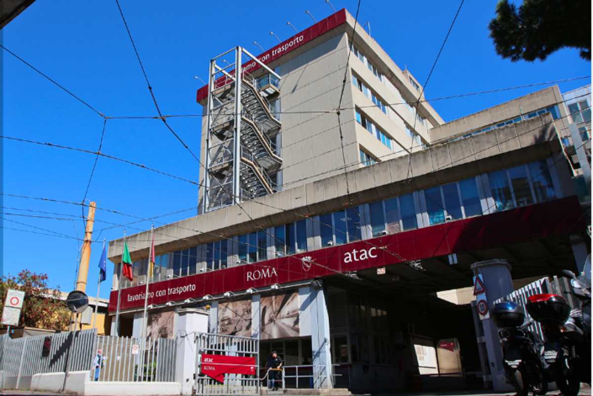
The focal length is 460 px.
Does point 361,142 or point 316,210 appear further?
point 361,142

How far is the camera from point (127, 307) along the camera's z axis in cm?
3055

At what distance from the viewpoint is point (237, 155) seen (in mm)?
35688

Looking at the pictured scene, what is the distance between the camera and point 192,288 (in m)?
27.4

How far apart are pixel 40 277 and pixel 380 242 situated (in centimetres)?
2767

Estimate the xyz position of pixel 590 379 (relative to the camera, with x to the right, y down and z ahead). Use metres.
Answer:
(3.64, 2.25, 5.66)

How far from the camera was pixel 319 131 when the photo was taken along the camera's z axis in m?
34.5

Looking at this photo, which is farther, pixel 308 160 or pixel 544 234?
pixel 308 160

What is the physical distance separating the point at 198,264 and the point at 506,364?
23.9 m

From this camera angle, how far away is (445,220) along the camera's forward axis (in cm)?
2056

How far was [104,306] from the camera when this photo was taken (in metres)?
46.2

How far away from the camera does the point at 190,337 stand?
1423 cm

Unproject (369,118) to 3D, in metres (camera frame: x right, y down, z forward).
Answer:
(5.57, -6.03, 34.69)

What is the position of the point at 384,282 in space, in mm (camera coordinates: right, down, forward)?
(4662, 4504, 24266)

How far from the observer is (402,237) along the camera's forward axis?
20922 mm

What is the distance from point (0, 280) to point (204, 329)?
26160mm

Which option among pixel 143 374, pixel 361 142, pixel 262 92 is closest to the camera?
pixel 143 374

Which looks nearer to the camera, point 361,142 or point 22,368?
point 22,368

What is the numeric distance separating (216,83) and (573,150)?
1270 inches

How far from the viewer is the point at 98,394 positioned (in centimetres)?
1187

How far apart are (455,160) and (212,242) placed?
1532cm

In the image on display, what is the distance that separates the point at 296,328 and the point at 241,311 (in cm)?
390

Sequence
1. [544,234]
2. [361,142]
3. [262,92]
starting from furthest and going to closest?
[262,92]
[361,142]
[544,234]
